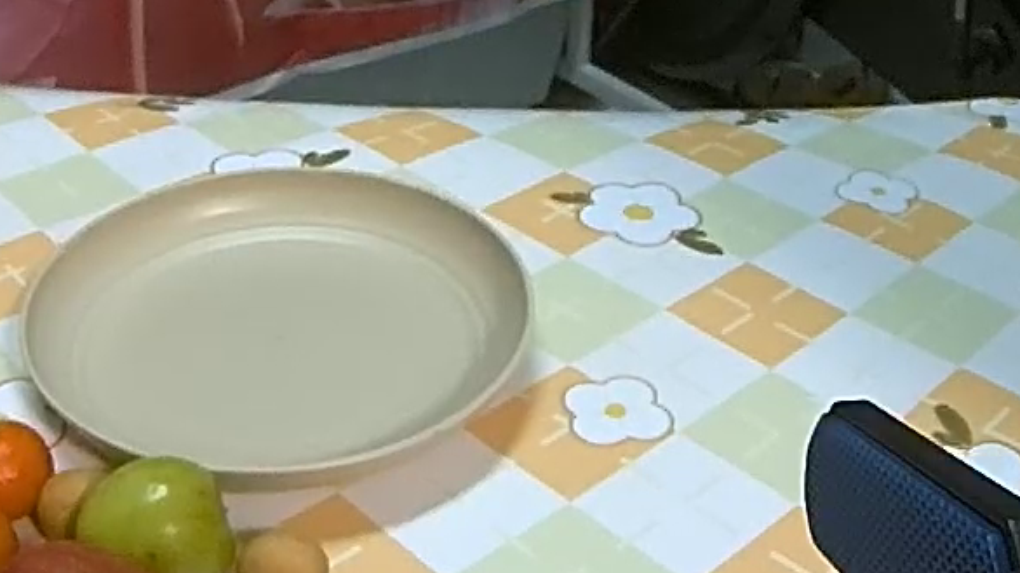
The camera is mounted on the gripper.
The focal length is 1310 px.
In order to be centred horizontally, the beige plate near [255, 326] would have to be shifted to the right.
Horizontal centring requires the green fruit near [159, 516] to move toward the right.
